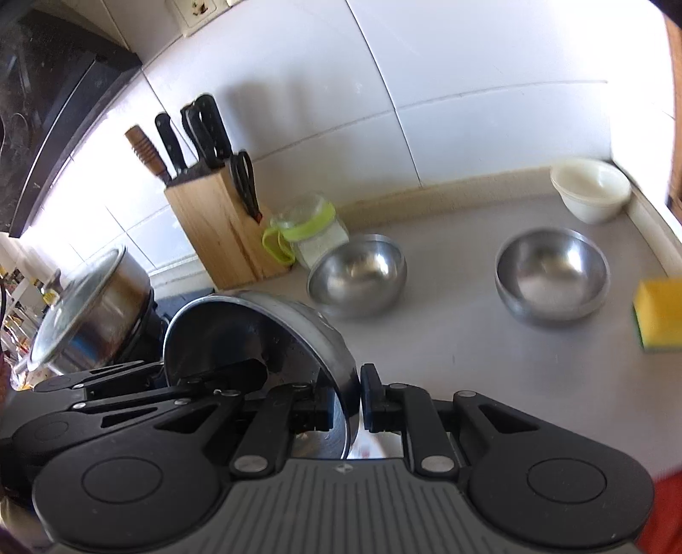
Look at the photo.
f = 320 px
[request] Depth-wise, which is further back, pixel (329,217) or pixel (435,314)?
[reply] pixel (329,217)
[request] Pixel (436,478) is how far from pixel (435,314)? (in mm) Just the number.
[reply] 291
[request] Is pixel (363,318) nearer to the camera than pixel (436,478), or the other way round?
[reply] pixel (436,478)
[request] Depth reading at pixel (559,95)? (in mm) Just the number.
[reply] 282
[request] How far is pixel (363,318) away from pixel (329,217)? (in mm) Just the number.
[reply] 143
[request] Roughly how far is pixel (467,216) from pixel (344,113) in the actual scene? (in mm) Just the number.
[reply] 225
[request] Could you estimate how far pixel (344,113) is from the camera? (in mm) Just the number.
[reply] 379
[request] Range to pixel (467,216)? (in mm) Just the number.
[reply] 422
